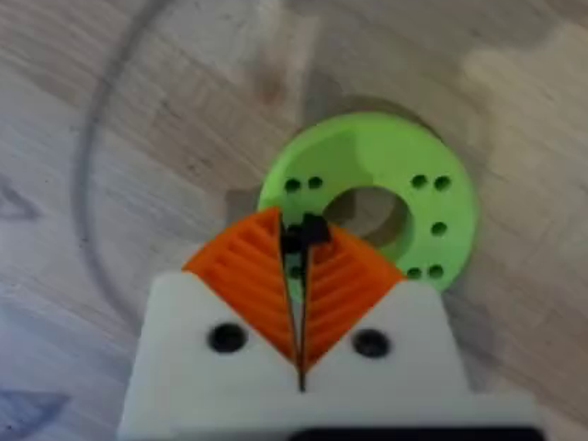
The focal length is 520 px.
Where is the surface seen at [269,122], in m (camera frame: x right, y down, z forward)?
(-0.010, -0.040, 0.209)

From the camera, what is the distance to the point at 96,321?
0.820 ft

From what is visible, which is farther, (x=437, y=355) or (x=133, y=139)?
(x=133, y=139)

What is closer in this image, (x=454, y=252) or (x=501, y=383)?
(x=454, y=252)

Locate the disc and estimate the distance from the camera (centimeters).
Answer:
[440, 225], 20.5 centimeters

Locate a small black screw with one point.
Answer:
[304,232]

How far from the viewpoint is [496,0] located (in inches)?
7.43

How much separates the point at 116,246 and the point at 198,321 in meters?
0.102

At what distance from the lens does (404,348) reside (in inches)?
5.35

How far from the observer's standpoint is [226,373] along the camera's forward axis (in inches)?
5.17

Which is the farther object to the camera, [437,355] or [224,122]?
[224,122]

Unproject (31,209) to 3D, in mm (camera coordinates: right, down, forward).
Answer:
(-116, -5, 227)

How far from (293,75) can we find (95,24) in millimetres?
79

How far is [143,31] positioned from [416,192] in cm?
12.3

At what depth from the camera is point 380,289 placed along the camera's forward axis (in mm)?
163

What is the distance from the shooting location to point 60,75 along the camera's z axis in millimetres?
204

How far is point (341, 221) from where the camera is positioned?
0.728 feet

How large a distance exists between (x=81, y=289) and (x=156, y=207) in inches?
2.27

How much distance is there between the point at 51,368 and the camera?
262 mm
